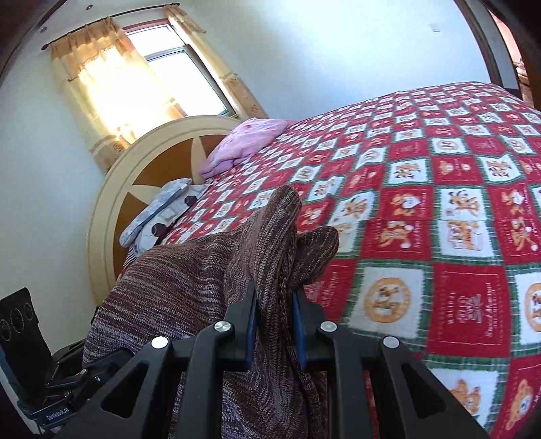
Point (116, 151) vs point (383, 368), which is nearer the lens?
point (383, 368)
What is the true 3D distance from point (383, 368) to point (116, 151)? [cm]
149.6 centimeters
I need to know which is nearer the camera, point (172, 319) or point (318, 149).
point (172, 319)
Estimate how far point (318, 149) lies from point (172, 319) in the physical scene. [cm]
66.0 centimeters
